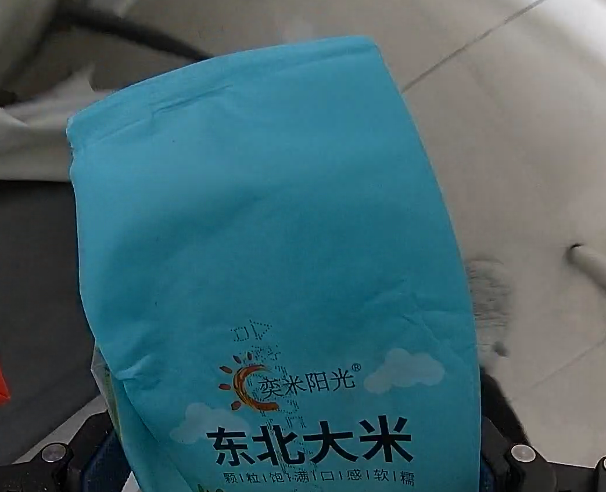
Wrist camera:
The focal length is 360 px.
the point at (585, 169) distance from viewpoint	44 centimetres
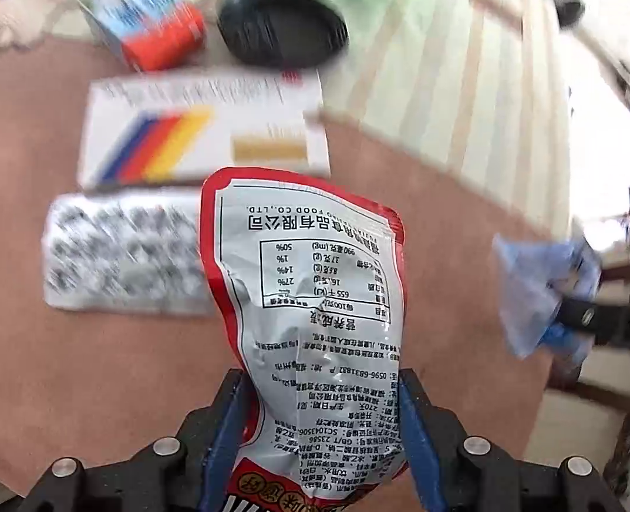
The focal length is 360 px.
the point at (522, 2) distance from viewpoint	32 centimetres
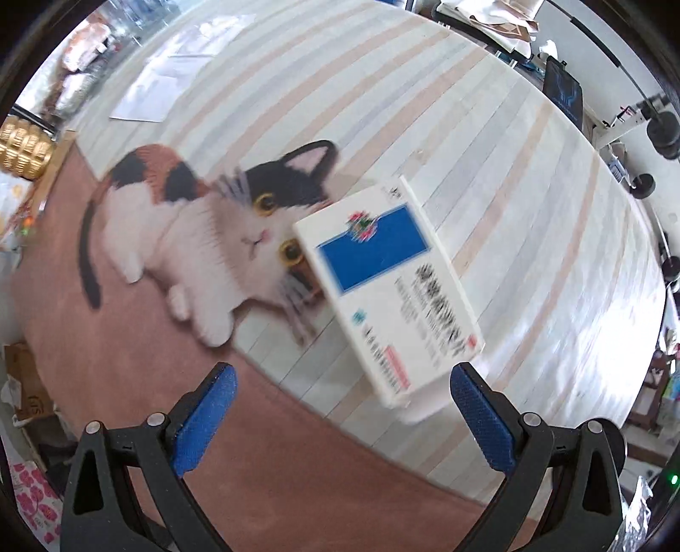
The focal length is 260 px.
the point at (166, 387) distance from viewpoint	19 centimetres
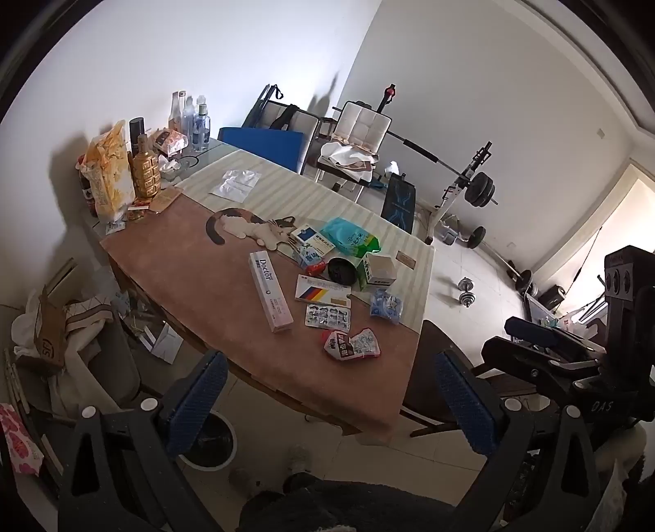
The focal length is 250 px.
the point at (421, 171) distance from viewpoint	230 centimetres
